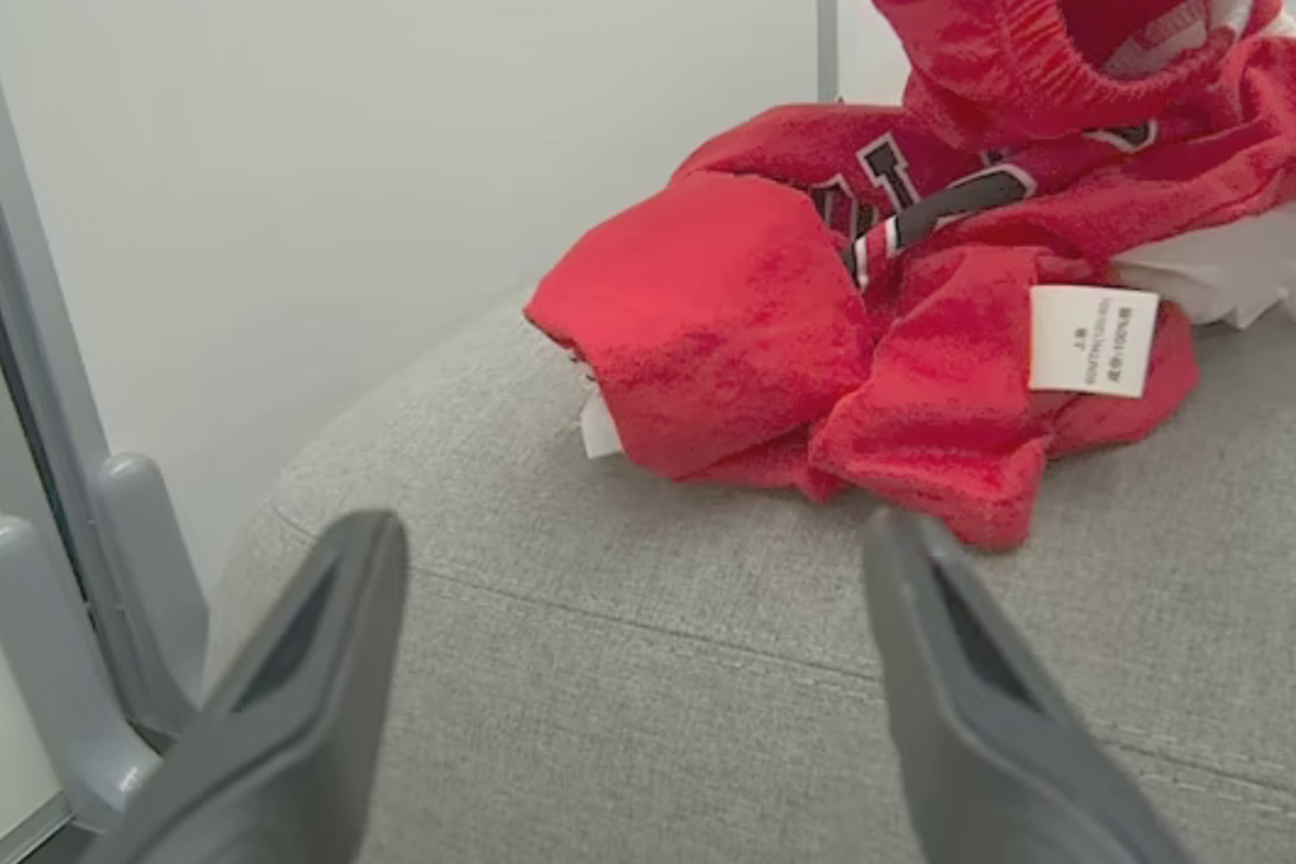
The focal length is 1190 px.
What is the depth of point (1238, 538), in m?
0.286
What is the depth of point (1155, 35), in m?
0.323
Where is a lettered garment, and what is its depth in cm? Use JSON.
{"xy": [894, 328], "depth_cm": 32.2}
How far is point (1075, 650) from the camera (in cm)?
27.2
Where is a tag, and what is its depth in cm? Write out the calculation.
Position in the image: (1089, 340)
Edge pixels: (1029, 336), (1151, 346)
Span in pixels = √((1151 − 1029)² + (346 − 336)²) = 122 px
Physical span ≈ 2.8 cm
Distance from the camera = focal length × physical span / span in pixels = 1190 × 2.8 / 122 = 27.3 cm
